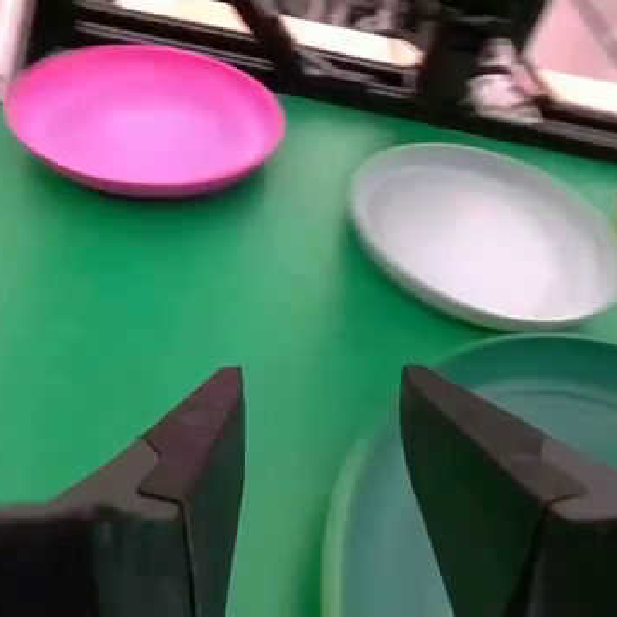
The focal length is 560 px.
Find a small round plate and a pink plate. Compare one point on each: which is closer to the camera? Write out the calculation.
Small round plate: pixel (482, 233), depth ~ 38.8 cm
Pink plate: pixel (144, 117), depth ~ 42.7 cm
Compare the depths: 38.8 < 42.7
Closer: small round plate
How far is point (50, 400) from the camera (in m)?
0.257
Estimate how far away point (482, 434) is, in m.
0.076
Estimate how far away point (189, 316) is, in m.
0.304
